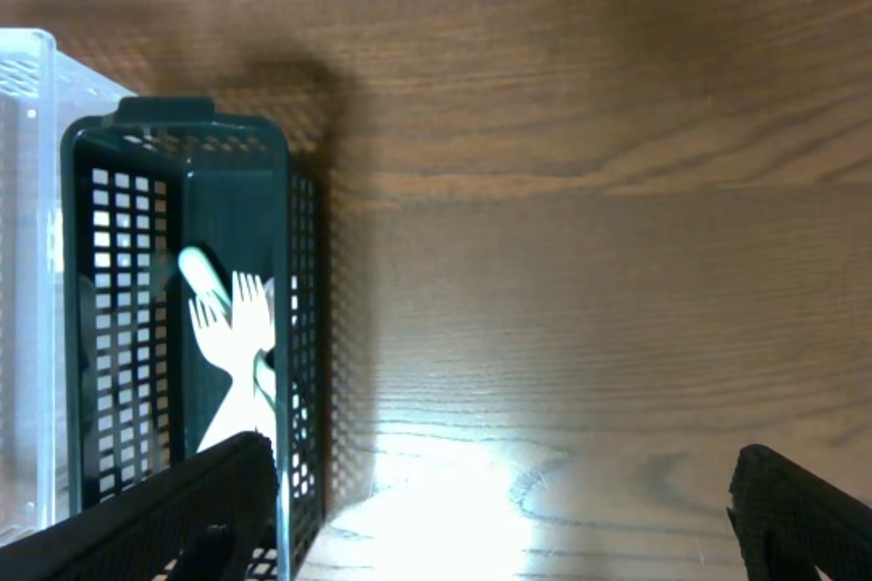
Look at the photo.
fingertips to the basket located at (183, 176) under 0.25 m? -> No.
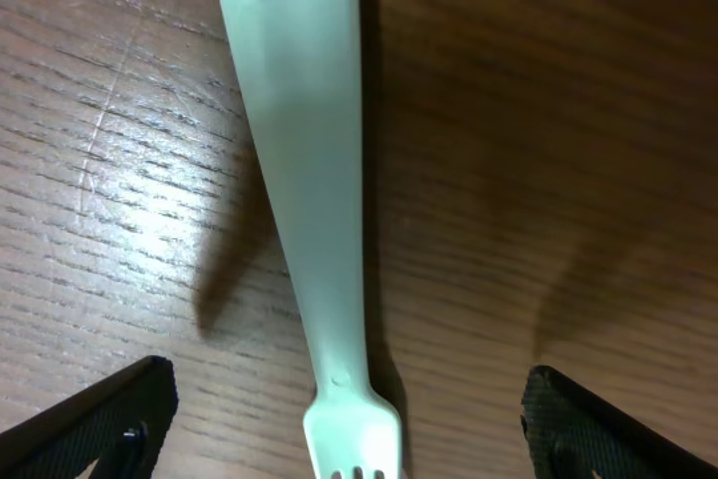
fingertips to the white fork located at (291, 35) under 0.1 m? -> Yes.
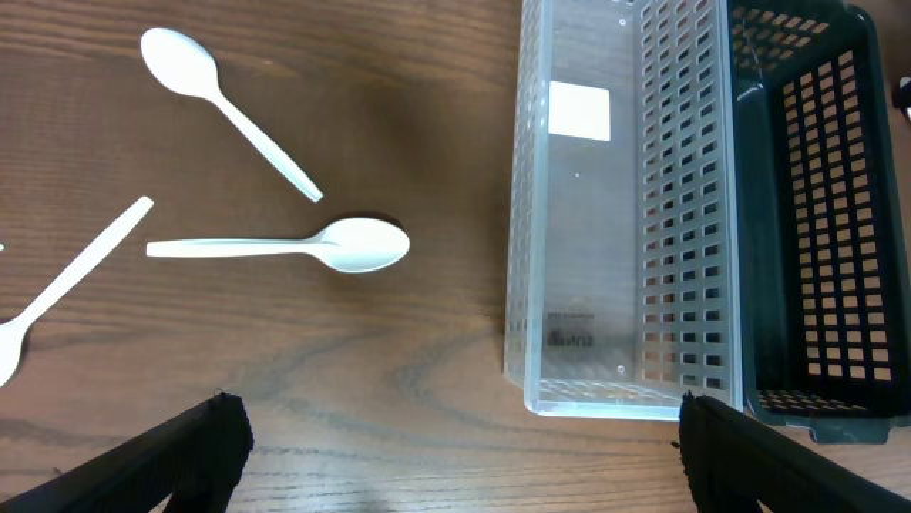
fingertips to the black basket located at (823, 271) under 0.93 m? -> Yes.
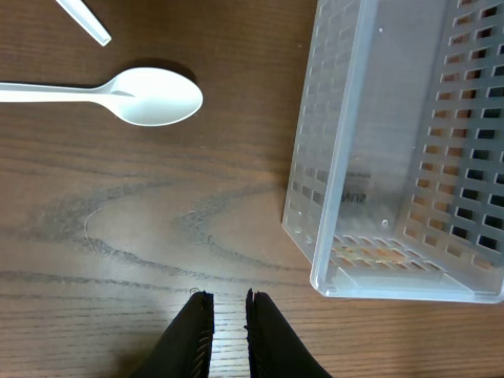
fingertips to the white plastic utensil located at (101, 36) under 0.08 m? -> No.
